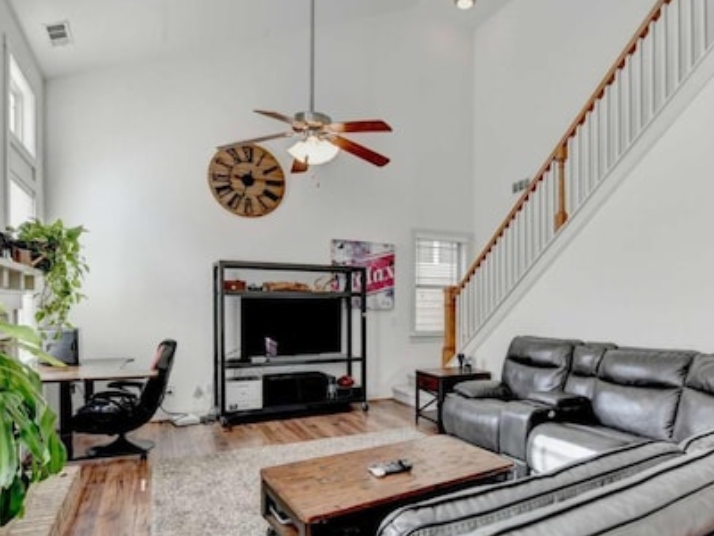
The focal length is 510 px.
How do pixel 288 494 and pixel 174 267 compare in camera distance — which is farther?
pixel 174 267

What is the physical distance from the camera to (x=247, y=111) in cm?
597

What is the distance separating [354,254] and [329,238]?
0.38 m

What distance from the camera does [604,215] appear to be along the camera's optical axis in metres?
4.04

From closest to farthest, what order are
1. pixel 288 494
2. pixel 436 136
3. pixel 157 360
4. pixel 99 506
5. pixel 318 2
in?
pixel 288 494, pixel 99 506, pixel 157 360, pixel 318 2, pixel 436 136

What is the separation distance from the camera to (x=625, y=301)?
3.80 m

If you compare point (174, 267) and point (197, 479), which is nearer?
point (197, 479)

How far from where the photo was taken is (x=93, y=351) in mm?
5321

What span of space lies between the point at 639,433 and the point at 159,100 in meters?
5.45

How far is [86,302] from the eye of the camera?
17.4 ft

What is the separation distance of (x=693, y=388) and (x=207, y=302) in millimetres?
4663

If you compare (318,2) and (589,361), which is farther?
(318,2)

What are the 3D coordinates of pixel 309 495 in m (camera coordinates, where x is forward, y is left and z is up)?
(2.36, 0.22, -1.08)

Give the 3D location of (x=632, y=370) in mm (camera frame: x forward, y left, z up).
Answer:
(3378, -1963, -731)

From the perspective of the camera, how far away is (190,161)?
574 centimetres

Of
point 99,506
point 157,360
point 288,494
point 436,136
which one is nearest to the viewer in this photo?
point 288,494

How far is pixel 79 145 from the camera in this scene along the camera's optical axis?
5389mm

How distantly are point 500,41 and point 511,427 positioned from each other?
5483 mm

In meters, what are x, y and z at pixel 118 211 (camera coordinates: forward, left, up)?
(5.48, 2.40, 0.55)

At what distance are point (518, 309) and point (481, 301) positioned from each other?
0.78 meters

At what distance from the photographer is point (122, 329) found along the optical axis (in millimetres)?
5398

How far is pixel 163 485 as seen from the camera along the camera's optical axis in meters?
3.55

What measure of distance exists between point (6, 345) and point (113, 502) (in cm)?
127
